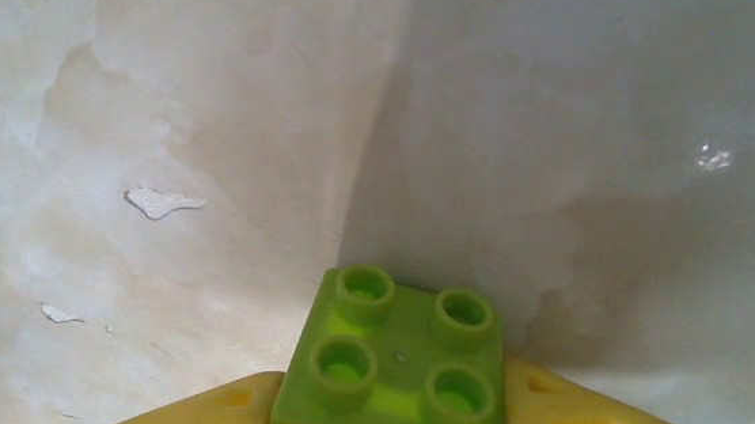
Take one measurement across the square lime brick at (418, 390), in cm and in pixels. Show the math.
Real size ≈ 3.2 cm
Opposite edges: (280, 390), (503, 390)
Apparent size = 503 - 280 = 223 px
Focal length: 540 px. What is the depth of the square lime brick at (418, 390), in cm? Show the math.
Depth = focal length × real size / apparent size = 540 × 3.2 / 223 = 7.7 cm
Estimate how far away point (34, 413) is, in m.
0.16
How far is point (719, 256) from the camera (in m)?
0.08
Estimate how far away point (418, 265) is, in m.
0.09
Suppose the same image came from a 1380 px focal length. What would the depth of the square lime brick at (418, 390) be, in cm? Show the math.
Depth = focal length × real size / apparent size = 1380 × 3.2 / 223 = 19.8 cm
